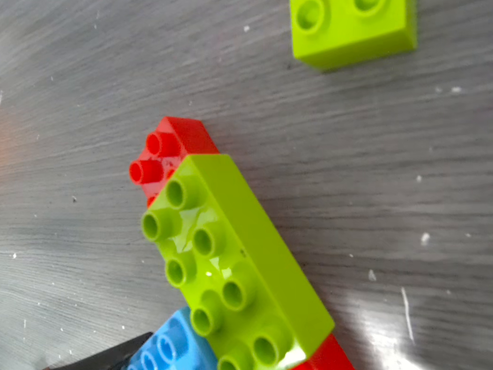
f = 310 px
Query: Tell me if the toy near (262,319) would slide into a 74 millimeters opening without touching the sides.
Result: yes
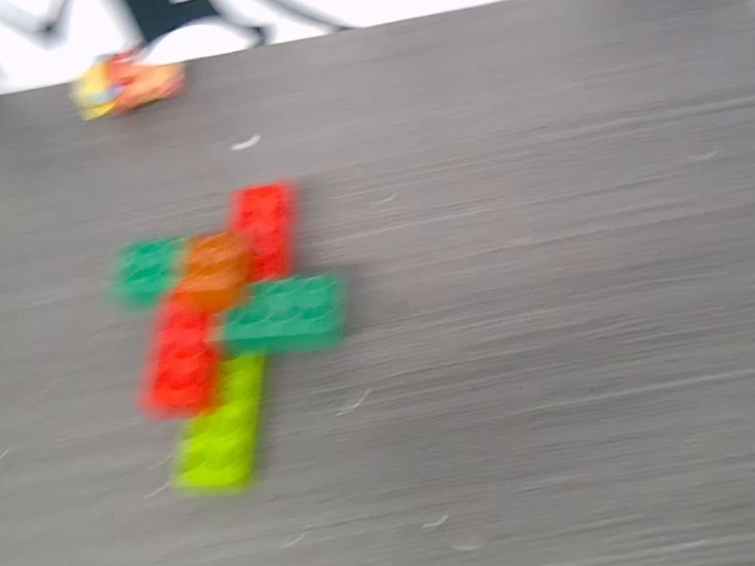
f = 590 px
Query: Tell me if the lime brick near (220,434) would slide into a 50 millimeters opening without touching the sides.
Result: yes
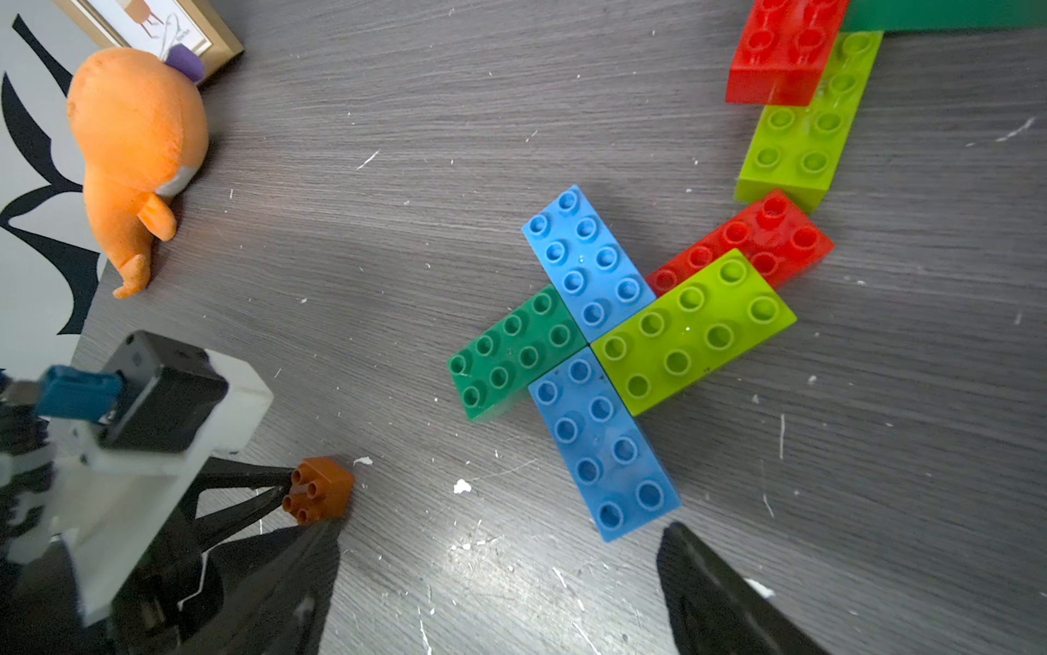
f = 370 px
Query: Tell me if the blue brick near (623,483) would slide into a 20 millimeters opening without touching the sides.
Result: no
